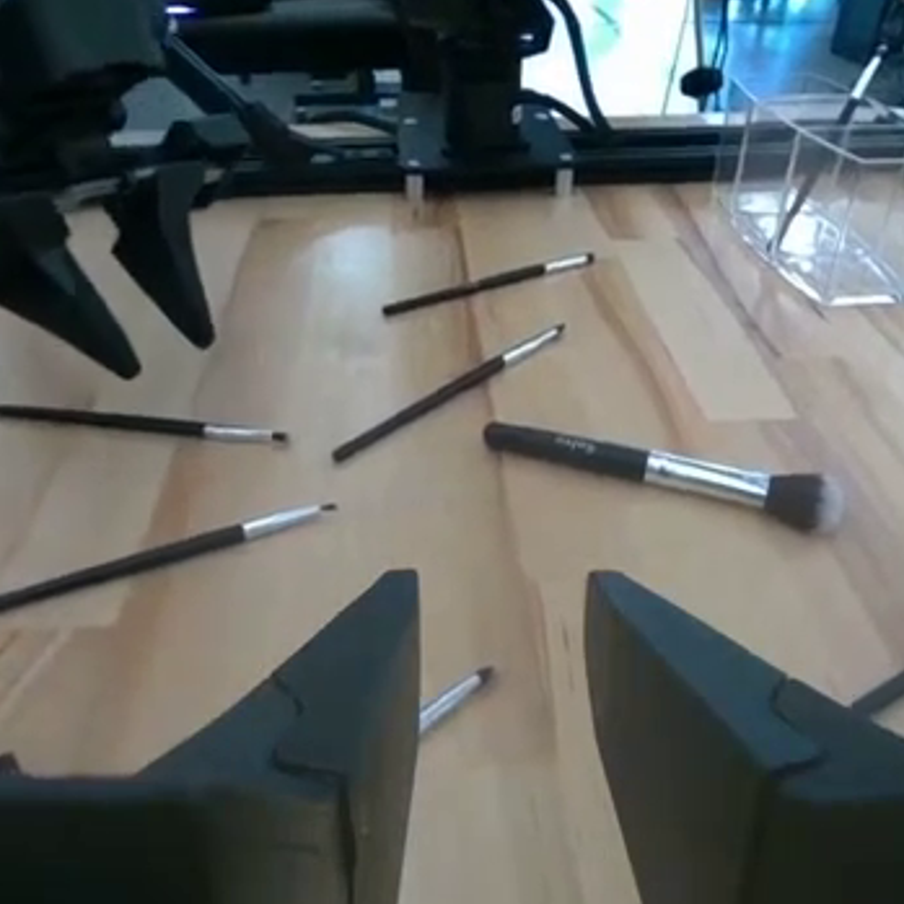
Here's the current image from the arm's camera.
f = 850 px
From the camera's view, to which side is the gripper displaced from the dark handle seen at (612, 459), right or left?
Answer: left
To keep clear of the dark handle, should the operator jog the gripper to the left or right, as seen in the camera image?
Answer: left
